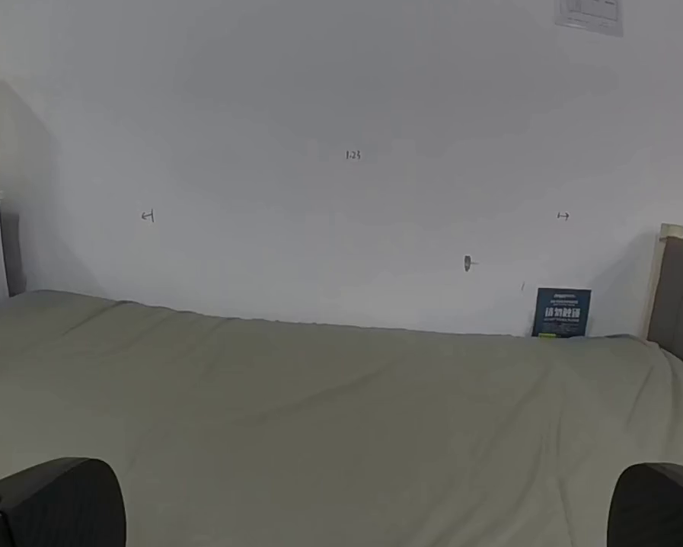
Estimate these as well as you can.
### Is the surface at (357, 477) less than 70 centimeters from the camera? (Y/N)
Y.

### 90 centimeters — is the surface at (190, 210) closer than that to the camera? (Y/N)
N.

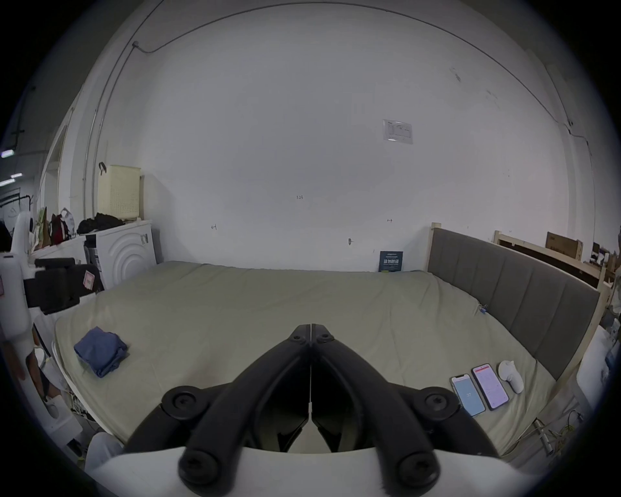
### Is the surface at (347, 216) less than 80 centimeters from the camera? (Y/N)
N.

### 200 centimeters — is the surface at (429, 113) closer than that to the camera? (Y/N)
Y.

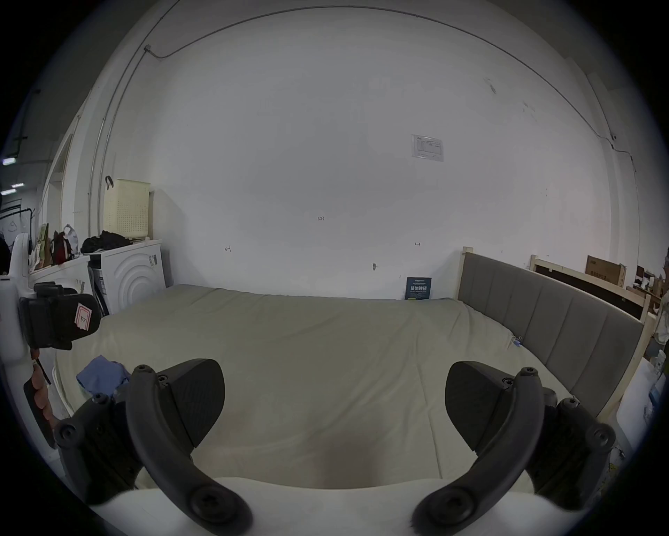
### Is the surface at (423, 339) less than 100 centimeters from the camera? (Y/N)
Y.

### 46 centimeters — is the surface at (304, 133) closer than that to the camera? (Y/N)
N.

